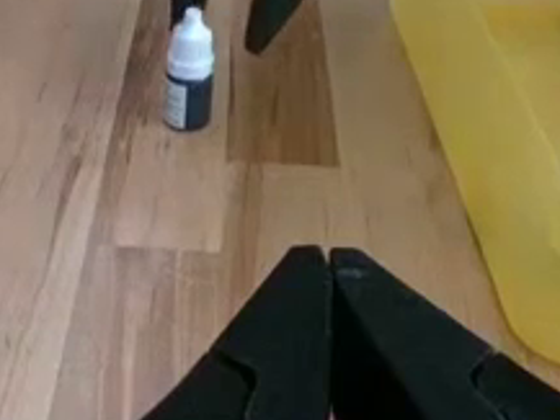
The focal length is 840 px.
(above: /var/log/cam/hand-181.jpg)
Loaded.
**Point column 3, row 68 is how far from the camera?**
It's roughly 349 mm from the lens.

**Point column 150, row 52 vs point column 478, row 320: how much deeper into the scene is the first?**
99 mm farther.

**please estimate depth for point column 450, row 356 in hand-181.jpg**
It's about 74 mm away.

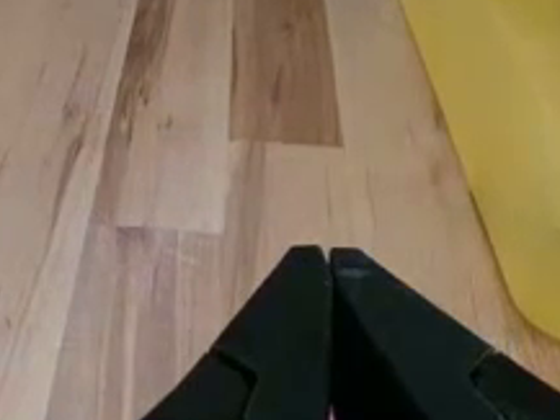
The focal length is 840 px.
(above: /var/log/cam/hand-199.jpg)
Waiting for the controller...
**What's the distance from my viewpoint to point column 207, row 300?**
That's 257 mm.

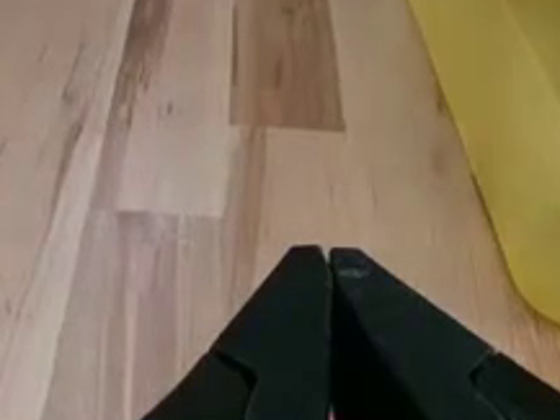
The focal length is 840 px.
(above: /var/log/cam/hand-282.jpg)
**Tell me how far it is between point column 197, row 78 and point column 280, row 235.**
The distance is about 91 mm.

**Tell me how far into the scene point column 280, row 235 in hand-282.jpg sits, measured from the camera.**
The camera is 274 mm from point column 280, row 235 in hand-282.jpg.

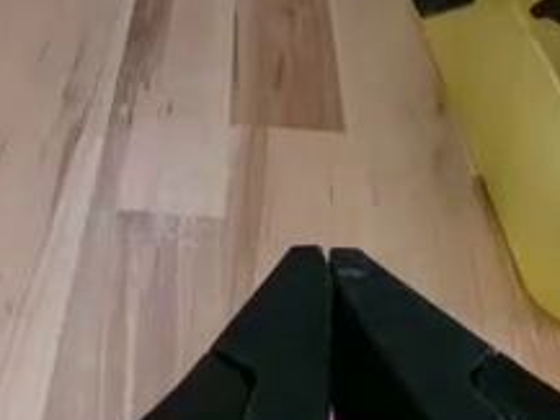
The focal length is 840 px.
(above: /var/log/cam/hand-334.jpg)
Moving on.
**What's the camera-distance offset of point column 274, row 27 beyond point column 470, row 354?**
Point column 274, row 27 is 293 mm farther back.

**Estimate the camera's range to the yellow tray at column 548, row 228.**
Looks like 245 mm.

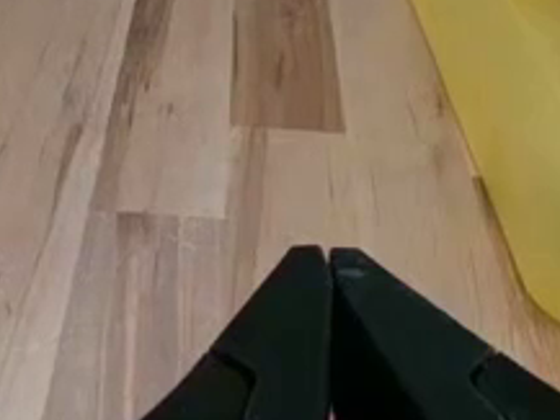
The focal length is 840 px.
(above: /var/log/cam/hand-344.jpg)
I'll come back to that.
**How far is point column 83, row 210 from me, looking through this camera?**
Estimated at 272 mm.

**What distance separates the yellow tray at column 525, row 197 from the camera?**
Roughly 258 mm from the viewpoint.

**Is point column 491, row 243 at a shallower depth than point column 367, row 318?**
No

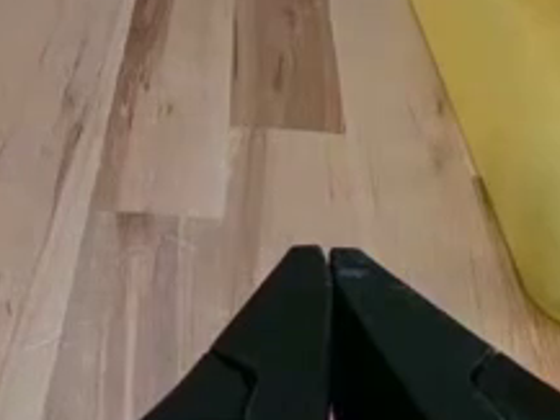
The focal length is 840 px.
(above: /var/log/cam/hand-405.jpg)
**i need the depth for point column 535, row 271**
Close to 261 mm.

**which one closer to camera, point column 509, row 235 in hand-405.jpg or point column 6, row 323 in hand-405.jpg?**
Point column 6, row 323 in hand-405.jpg is closest.

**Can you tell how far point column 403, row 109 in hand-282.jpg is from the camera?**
335 mm or so.

